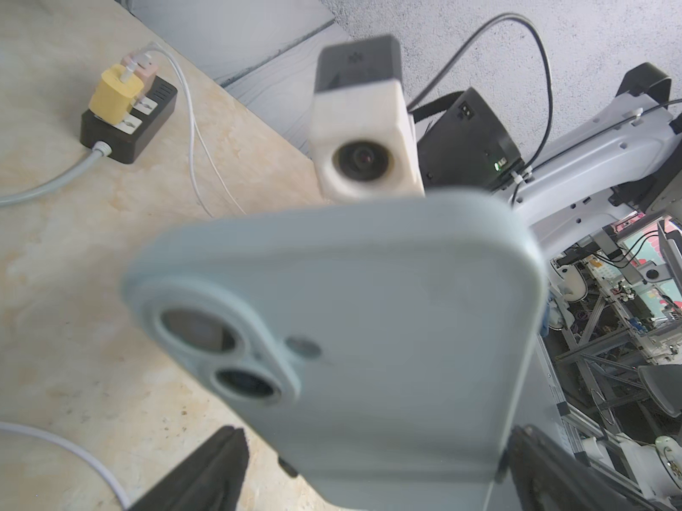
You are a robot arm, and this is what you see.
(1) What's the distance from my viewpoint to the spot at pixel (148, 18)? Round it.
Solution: 56 cm.
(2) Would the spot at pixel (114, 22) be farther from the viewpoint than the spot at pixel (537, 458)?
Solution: Yes.
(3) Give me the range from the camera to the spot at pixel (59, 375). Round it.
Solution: 23 cm.
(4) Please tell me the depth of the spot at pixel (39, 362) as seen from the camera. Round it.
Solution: 23 cm.
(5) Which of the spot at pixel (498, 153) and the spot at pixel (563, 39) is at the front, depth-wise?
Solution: The spot at pixel (498, 153).
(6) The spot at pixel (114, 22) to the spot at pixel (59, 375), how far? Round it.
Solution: 53 cm.
